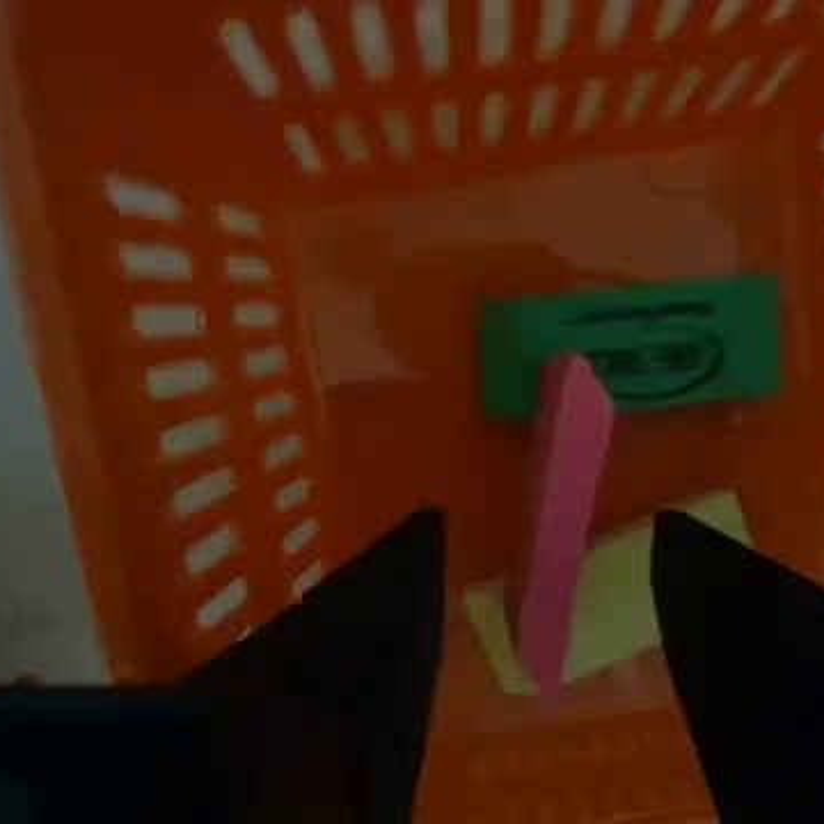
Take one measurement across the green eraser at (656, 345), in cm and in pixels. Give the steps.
True size ≈ 5.0 cm
Edge pixels: (479, 363), (778, 333)
Apparent size = √((778 - 479)² + (363 - 333)²) = 301 px
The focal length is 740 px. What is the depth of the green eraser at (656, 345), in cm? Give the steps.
Depth = focal length × true size / apparent size = 740 × 5.0 / 301 = 12.3 cm
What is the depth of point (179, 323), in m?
0.09
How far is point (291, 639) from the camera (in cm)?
6.6
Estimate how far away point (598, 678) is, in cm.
13.7
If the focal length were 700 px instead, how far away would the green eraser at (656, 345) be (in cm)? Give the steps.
Depth = focal length × true size / apparent size = 700 × 5.0 / 301 = 11.6 cm
